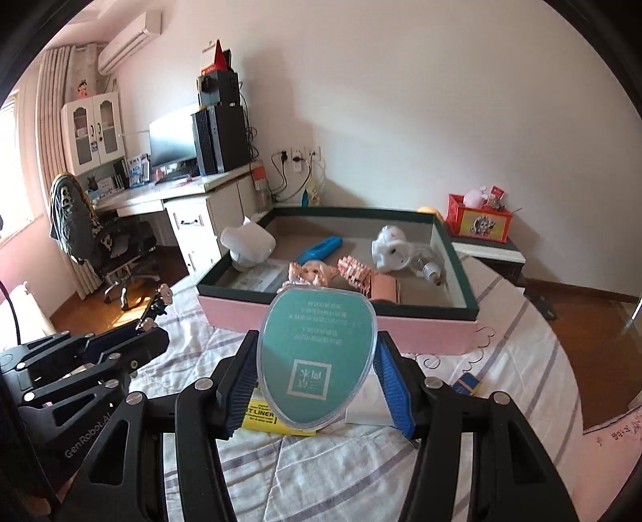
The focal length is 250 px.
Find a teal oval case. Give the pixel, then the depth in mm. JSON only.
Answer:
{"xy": [316, 357], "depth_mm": 83}

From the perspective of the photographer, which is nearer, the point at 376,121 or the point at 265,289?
the point at 265,289

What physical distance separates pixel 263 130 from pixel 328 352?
4.785ft

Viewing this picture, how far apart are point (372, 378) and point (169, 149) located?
5.627ft

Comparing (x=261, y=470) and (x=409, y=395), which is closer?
(x=409, y=395)

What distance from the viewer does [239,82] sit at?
1.070 meters

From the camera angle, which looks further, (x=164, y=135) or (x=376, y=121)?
(x=164, y=135)

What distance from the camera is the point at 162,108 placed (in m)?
1.245

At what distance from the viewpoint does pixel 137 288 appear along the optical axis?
157.4 cm

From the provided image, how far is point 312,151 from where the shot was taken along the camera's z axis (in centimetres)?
123.1

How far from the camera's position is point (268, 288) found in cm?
25.9

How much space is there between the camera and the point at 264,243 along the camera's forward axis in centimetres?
27.6

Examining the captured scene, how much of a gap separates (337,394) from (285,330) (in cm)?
3.0

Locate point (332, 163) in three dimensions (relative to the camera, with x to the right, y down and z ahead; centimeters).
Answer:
(9.0, -60.3, 124.3)

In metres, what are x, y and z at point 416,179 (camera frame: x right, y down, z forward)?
(0.530, -0.505, 1.160)

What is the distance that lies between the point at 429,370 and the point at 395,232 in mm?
183

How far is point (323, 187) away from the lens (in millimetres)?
1333

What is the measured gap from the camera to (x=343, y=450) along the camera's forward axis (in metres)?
0.145
